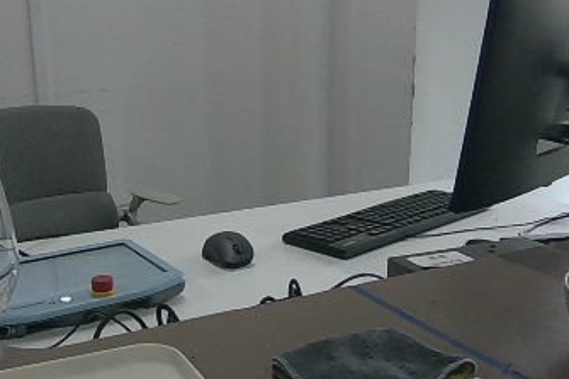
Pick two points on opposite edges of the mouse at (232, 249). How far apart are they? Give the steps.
True span ≈ 8.0 cm
Opposite edges: (202, 249), (252, 249)
Span in the image = 252 − 202 = 50 px
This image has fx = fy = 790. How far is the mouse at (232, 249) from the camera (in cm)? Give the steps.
Distance = focal length × true span ÷ span in the image = 790 × 8.0 ÷ 50 = 126.4 cm
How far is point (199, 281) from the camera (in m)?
1.17
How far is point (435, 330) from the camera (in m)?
0.72
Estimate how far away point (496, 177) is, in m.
1.02
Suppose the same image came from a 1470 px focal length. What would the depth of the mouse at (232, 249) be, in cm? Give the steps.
Distance = focal length × true span ÷ span in the image = 1470 × 8.0 ÷ 50 = 235.2 cm
